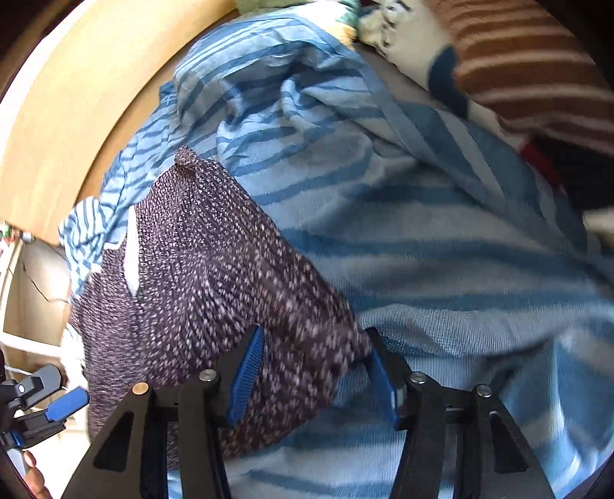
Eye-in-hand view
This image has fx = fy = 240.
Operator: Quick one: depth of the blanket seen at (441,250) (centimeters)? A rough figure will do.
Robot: roughly 11 centimeters
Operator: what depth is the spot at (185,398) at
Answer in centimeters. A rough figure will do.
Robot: roughly 6 centimeters
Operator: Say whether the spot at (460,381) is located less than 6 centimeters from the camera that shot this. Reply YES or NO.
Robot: NO
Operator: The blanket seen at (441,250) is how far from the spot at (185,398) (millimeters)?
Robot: roughly 132 millimeters
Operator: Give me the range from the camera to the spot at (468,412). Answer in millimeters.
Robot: roughly 51 millimeters
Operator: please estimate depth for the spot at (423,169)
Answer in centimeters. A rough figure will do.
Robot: roughly 13 centimeters
